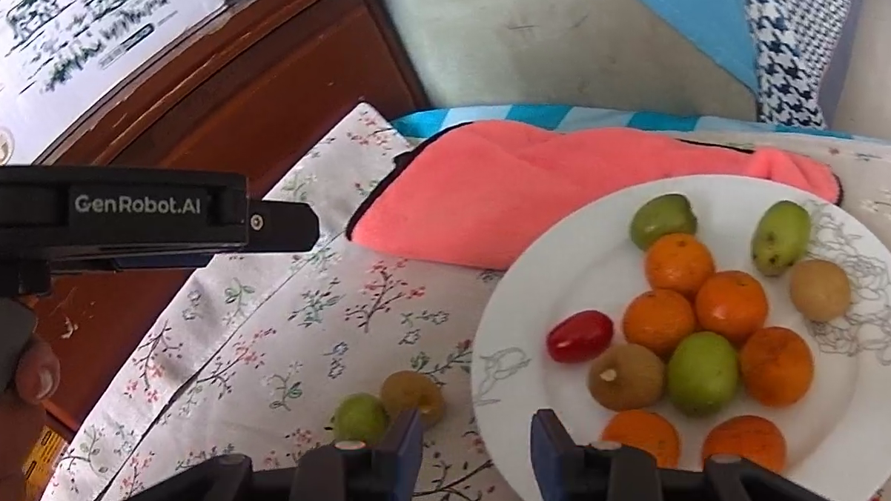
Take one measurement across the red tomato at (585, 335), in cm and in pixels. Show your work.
Physical size ≈ 3.1 cm
Endpoints: (549, 354), (612, 322)
Apparent size = √((612 − 549)² + (354 − 322)²) = 71 px
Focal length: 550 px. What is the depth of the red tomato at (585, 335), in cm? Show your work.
Depth = focal length × physical size / apparent size = 550 × 3.1 / 71 = 24.0 cm
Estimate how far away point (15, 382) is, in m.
0.122
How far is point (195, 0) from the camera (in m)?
0.377
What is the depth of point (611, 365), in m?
0.208
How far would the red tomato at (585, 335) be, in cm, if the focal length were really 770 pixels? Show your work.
Depth = focal length × physical size / apparent size = 770 × 3.1 / 71 = 33.6 cm
